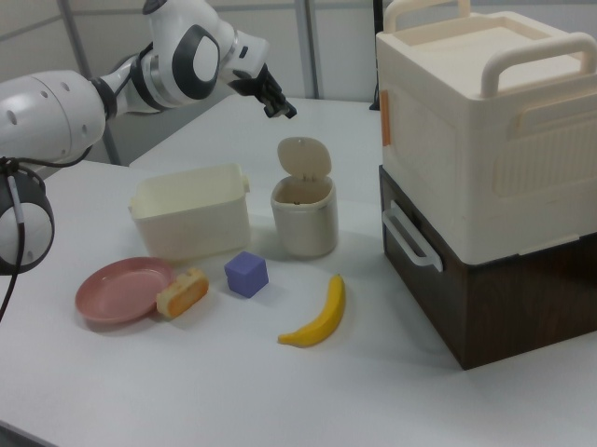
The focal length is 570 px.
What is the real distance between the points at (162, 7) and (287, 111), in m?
0.336
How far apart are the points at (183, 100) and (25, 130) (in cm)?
29.0
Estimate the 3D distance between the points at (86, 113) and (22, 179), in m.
0.127
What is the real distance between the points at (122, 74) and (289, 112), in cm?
33.9
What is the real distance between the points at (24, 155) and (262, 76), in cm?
47.9
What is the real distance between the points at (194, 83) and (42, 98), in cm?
25.5
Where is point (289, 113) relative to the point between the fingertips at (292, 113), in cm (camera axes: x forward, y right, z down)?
-2.1, -0.5, 0.4
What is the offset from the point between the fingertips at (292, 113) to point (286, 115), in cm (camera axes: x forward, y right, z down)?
-1.9, -1.1, 0.7
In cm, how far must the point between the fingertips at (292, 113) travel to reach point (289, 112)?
2.4
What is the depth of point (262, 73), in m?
1.010
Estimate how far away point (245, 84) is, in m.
1.003
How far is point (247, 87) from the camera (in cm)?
101.0
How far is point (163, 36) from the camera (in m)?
0.856
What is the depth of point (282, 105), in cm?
106.4
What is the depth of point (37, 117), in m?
0.651
